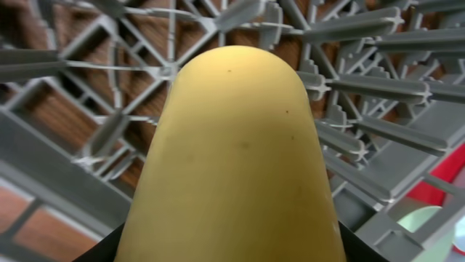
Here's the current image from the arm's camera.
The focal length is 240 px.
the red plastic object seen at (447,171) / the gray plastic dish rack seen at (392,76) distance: 19.2 cm
